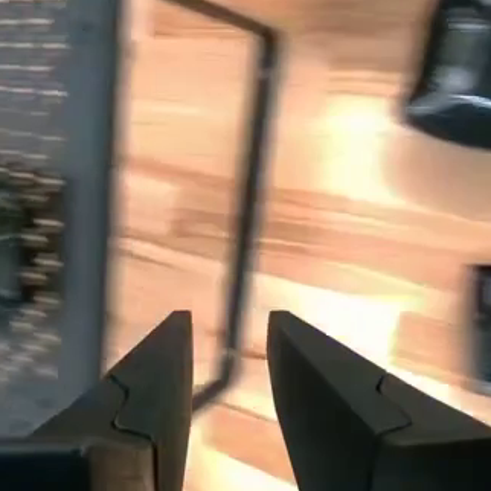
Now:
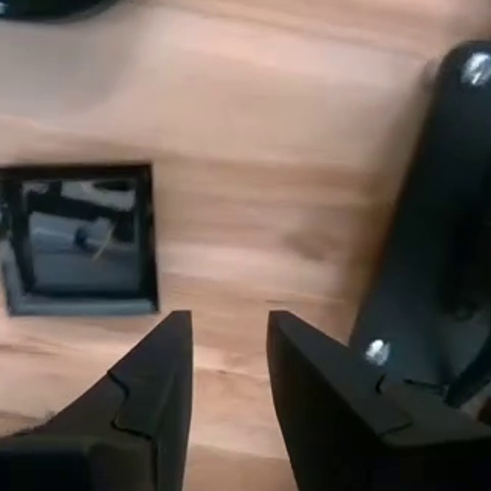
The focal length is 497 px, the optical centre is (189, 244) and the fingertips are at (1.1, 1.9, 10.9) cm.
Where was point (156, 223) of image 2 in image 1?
out of view
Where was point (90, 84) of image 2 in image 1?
out of view
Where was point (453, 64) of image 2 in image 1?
out of view
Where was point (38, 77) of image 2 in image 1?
out of view
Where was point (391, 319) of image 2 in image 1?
out of view
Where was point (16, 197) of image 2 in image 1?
[489, 291]
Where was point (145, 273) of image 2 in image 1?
out of view
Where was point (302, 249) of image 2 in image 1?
out of view
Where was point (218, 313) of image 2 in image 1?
out of view
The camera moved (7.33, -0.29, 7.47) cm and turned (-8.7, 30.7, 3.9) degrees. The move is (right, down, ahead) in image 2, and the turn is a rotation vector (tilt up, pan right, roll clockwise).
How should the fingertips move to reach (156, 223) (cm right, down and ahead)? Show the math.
In image 1: out of view, so can't triangulate
Estimated depth ~ 20.6 cm
Right of the camera = (x - centre x) * depth / focal length = (156 - 189) * 20.6 / 497 = -1.4 cm
Down from the camera = (y - centre y) * depth / focal length = (223 - 244) * 20.6 / 497 = -0.9 cm
Offset = (right, down, depth) - fingertips = (-1.4, -0.9, 20.6) - (1.1, 1.9, 10.9) = (-2.5, -2.8, 9.7) cm
Between the fingers? no
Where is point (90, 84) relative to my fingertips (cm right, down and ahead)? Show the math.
In image 1: out of view, so can't triangulate
Estimated depth ~ 18.8 cm
Right of the camera = (x - centre x) * depth / focal length = (90 - 189) * 18.8 / 497 = -3.7 cm
Down from the camera = (y - centre y) * depth / focal length = (84 - 244) * 18.8 / 497 = -6.1 cm
Offset = (right, down, depth) - fingertips = (-3.7, -6.1, 18.8) - (1.1, 1.9, 10.9) = (-4.8, -8.0, 7.9) cm
Between the fingers? no
